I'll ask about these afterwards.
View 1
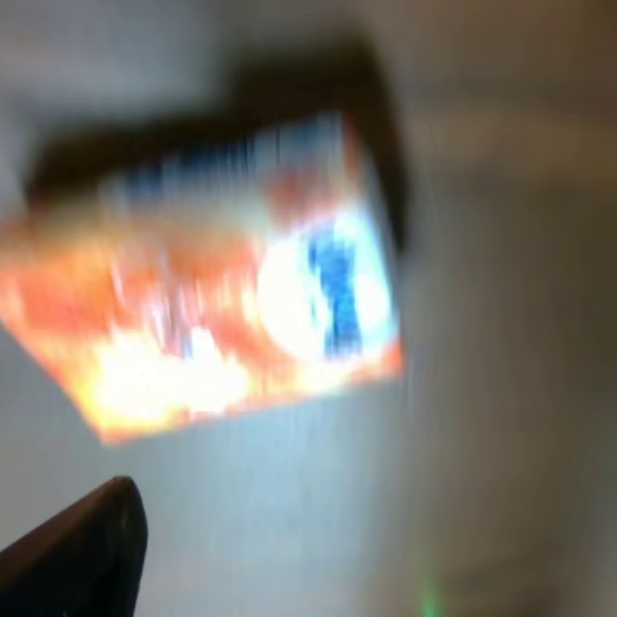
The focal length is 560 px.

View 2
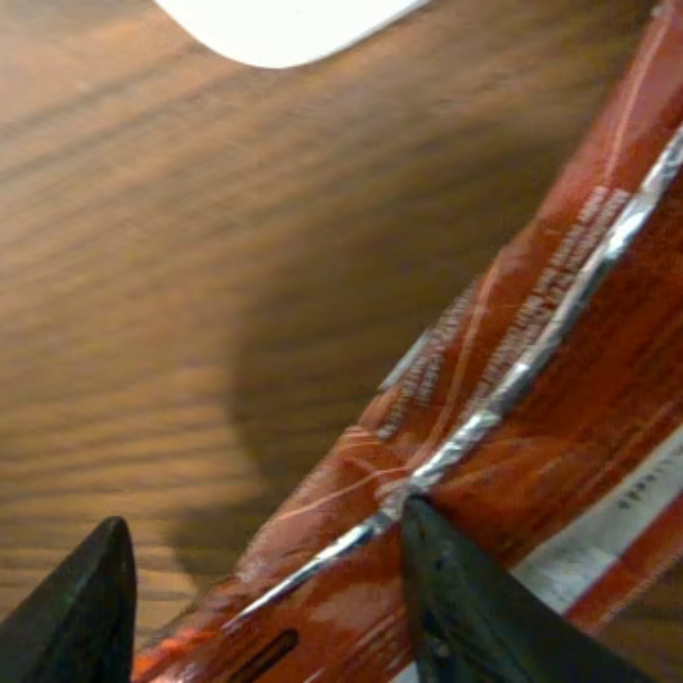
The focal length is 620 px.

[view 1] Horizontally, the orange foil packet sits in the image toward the left.
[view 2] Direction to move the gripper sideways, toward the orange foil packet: right.
